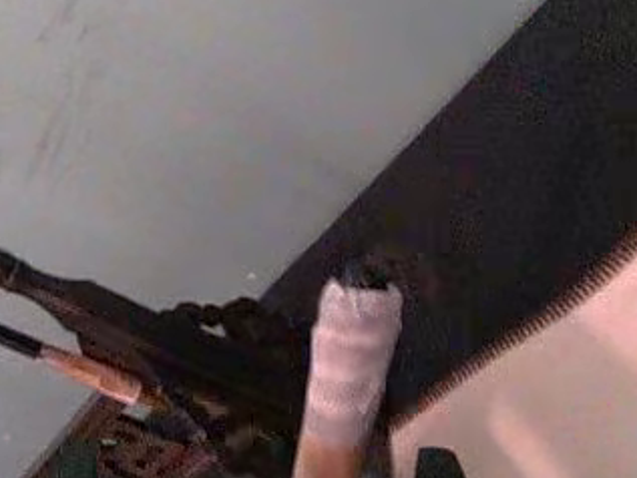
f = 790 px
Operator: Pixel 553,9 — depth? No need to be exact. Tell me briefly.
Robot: From where the picture was taken, pixel 553,9 is about 0.35 m away.
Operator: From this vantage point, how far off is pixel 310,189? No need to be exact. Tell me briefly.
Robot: Pixel 310,189 appears at a camera distance of 0.45 m.
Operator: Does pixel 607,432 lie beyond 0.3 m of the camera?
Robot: No.
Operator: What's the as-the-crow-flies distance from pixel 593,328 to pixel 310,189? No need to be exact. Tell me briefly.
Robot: distance from pixel 593,328 to pixel 310,189 is roughly 0.22 m
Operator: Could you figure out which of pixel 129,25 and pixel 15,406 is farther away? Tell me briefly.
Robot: Of pixel 129,25 and pixel 15,406, the one with the larger depth is pixel 15,406.
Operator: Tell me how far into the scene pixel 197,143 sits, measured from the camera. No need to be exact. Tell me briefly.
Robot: From the lens, pixel 197,143 is about 0.42 m away.
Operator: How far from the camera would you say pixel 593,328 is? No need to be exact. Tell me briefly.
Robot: In camera coordinates, pixel 593,328 has a depth of 0.25 m.
